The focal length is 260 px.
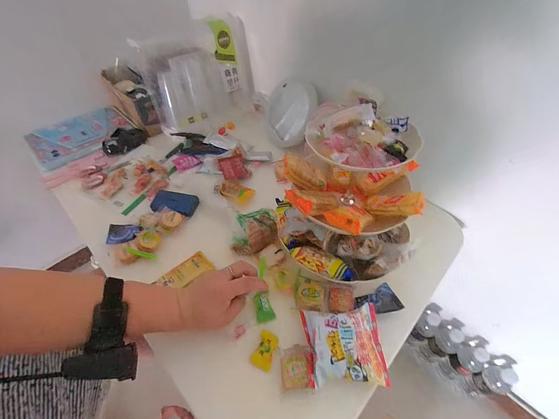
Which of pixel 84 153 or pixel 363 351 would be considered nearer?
pixel 363 351

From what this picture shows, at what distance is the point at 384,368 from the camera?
1.158ft

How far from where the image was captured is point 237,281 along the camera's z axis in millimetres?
365

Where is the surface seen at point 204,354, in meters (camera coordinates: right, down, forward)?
(-0.110, 0.215, 0.382)

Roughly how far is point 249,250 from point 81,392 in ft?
1.075

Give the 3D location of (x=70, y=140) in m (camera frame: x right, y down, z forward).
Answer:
(-0.564, -0.187, 0.697)

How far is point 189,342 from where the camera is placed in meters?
0.387

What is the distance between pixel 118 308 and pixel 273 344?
21.6 cm

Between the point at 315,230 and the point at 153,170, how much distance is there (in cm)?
43.4

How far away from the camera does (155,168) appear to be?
621 millimetres

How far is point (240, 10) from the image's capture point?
0.620 meters

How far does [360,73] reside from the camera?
2.183 feet

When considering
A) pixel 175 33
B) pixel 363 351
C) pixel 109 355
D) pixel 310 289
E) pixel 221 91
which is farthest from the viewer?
pixel 221 91

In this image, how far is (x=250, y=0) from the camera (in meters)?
0.532

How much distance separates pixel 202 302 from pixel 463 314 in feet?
2.451

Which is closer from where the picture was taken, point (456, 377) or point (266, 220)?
point (266, 220)

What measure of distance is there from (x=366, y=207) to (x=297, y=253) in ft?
0.429

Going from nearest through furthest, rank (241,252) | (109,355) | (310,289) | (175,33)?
1. (109,355)
2. (310,289)
3. (241,252)
4. (175,33)

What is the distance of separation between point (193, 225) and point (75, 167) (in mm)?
378

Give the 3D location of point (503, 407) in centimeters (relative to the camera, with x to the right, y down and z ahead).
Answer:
(63.6, 56.3, 73.3)

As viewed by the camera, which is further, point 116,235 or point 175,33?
point 175,33

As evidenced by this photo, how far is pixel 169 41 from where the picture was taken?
0.651m

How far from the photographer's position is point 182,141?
693 millimetres
